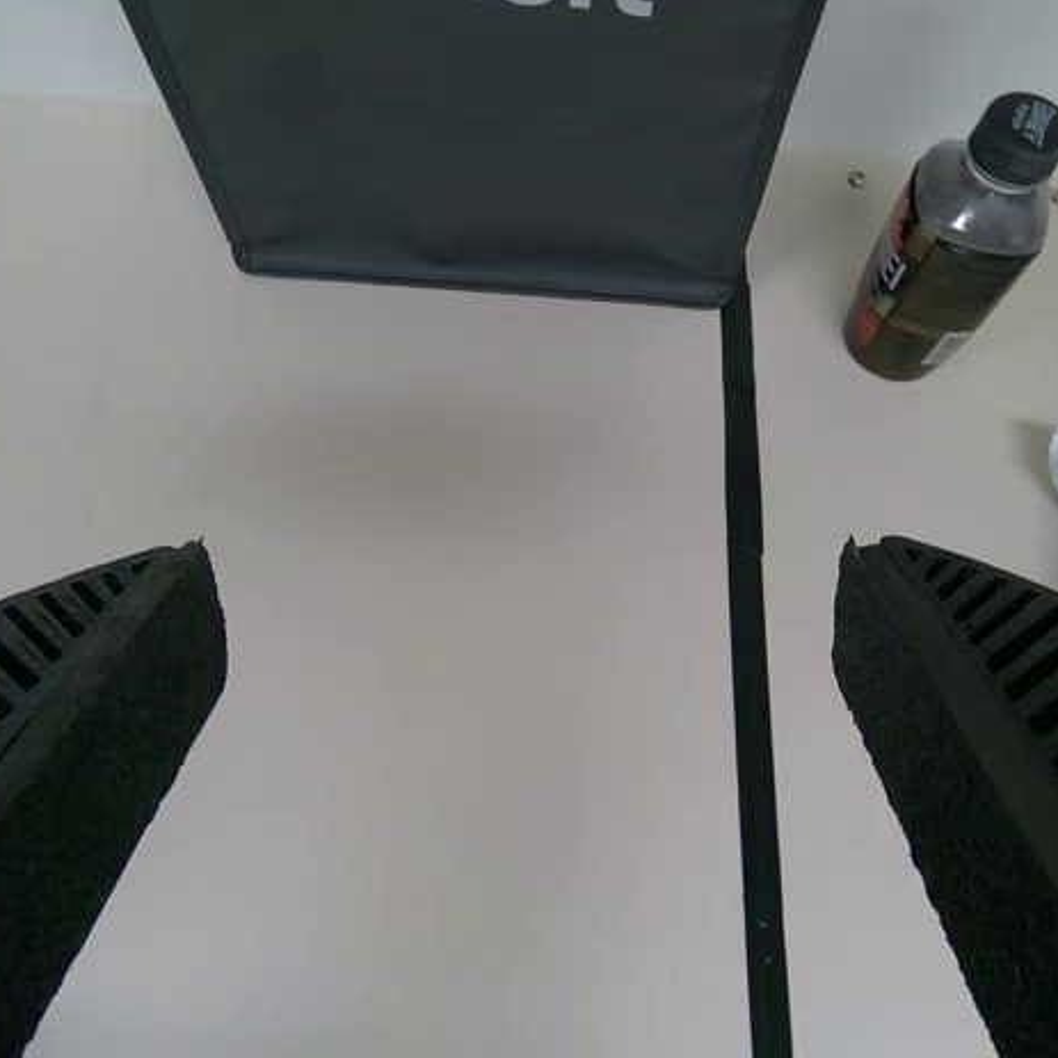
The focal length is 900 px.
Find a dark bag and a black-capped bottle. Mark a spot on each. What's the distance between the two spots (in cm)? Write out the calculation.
Dark bag: pixel (478, 158), depth ≈ 44.8 cm
Black-capped bottle: pixel (944, 263), depth ≈ 43.1 cm
Offset across the image ≈ 23.4 cm
Depth offset = 44.8 − 43.1 = 1.7 cm
Straight-line distance = √(offset across the image² + depth offset²) = √(23.4² + 1.7²) = 23.5 cm
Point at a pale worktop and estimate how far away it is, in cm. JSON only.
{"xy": [478, 579], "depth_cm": 45.7}
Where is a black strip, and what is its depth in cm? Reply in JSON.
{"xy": [748, 624], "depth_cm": 45.7}
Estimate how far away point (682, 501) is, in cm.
48.4
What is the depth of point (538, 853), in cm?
40.4
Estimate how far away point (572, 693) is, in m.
0.436
